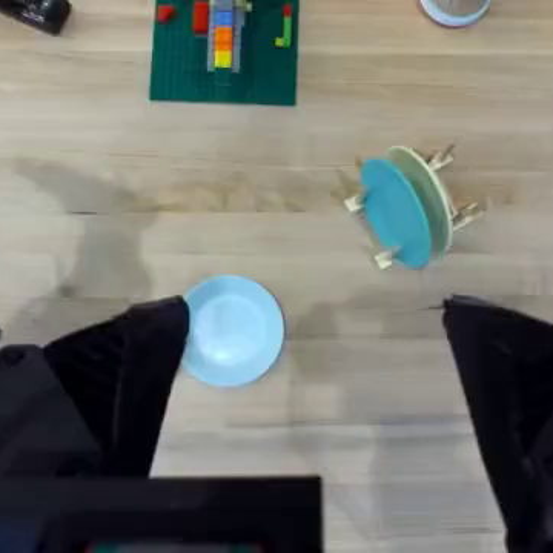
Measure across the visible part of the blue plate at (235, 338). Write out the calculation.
True size ≈ 11.4 cm
Edge pixels: (233, 275), (233, 386)
Size in the image = 386 - 275 = 111 px
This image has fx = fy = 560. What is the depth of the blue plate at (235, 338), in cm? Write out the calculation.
Distance = focal length * true size / size in the image = 560 * 11.4 / 111 = 57.5 cm
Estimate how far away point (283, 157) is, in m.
0.611
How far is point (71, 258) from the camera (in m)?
0.592
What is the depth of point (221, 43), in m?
0.550
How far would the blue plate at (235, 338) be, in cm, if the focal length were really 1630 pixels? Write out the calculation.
Distance = focal length * true size / size in the image = 1630 * 11.4 / 111 = 167.4 cm
